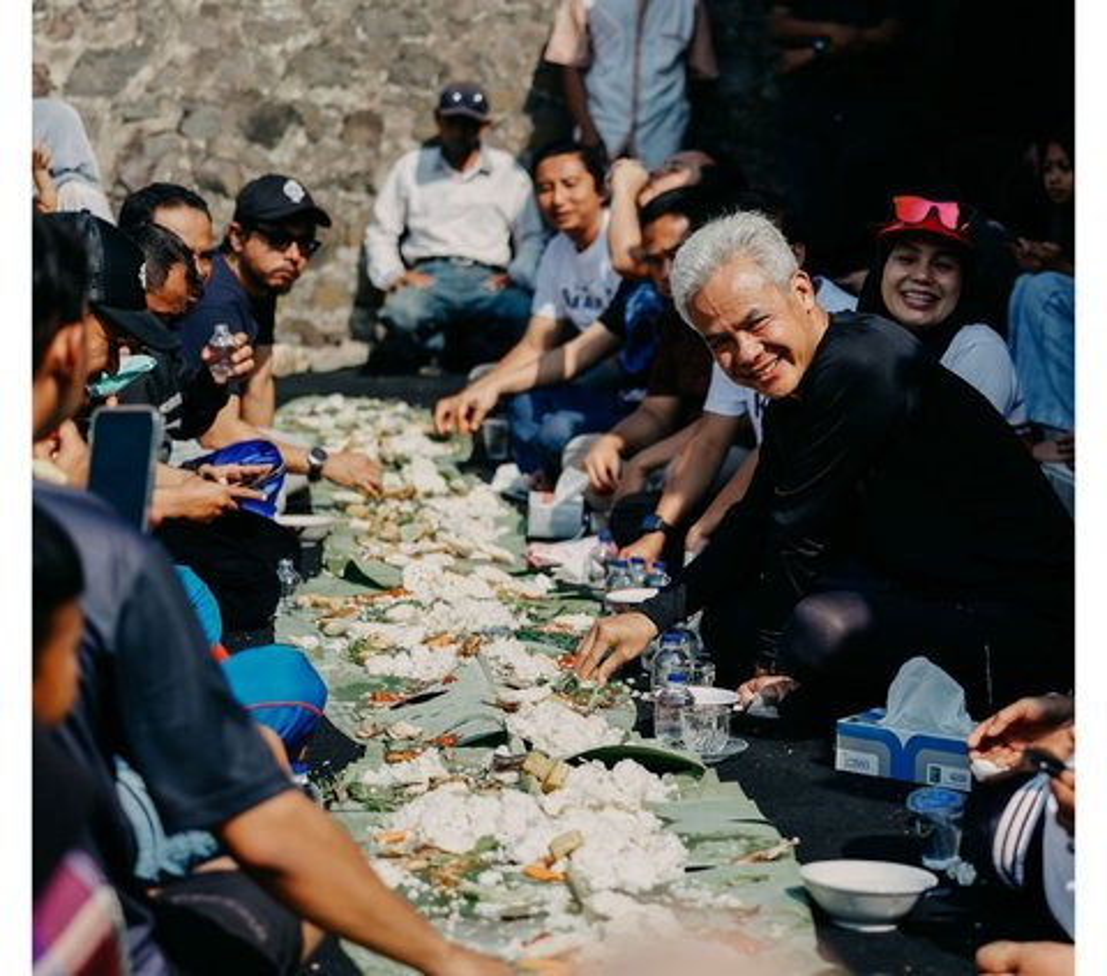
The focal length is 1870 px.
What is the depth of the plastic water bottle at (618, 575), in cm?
644.1
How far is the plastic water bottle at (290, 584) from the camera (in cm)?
649.2
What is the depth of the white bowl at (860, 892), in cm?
376.2
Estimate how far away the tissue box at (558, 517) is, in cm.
745.7
